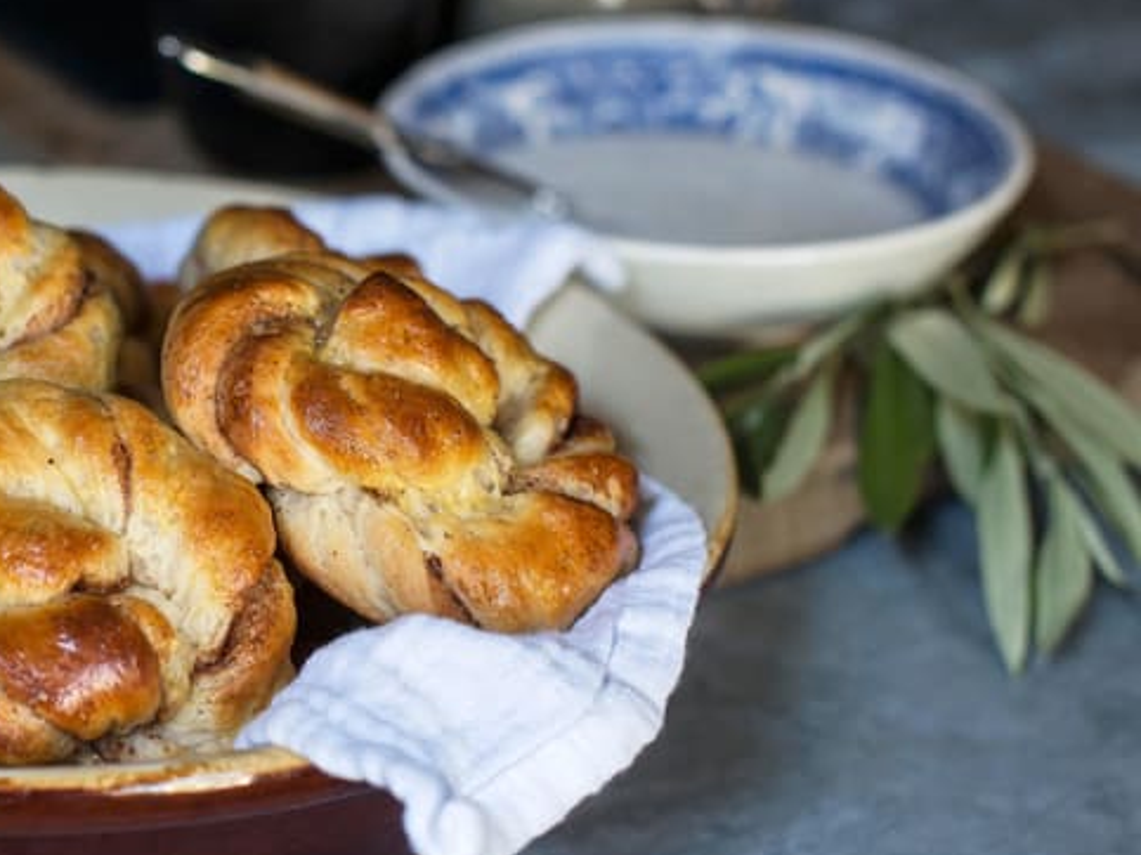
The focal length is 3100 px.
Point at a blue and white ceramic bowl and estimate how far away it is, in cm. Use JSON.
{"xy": [731, 159], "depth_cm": 92.1}
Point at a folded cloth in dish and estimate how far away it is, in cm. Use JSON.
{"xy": [348, 690], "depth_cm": 57.1}
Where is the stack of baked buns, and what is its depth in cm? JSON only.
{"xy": [43, 478], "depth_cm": 58.4}
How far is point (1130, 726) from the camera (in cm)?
73.7
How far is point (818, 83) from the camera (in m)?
0.926
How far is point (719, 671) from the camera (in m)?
0.753
